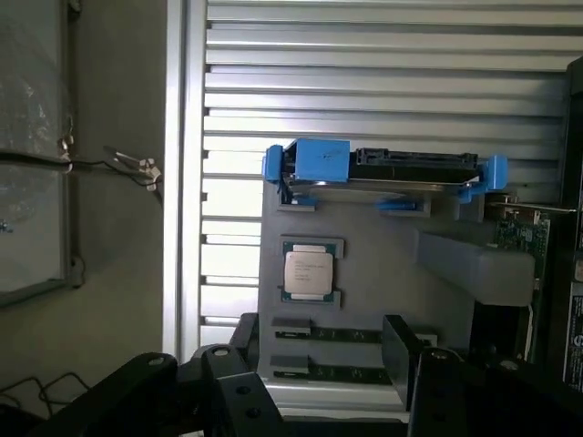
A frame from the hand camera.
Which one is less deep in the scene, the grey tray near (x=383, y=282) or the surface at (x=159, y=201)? the grey tray near (x=383, y=282)
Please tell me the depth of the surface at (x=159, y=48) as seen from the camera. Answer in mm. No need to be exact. 1113mm
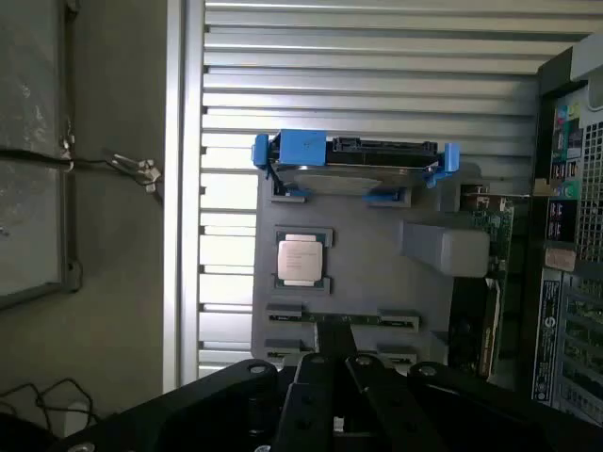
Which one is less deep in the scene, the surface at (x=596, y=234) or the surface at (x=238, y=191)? the surface at (x=596, y=234)
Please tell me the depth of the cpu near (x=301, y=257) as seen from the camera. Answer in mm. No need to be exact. 352mm
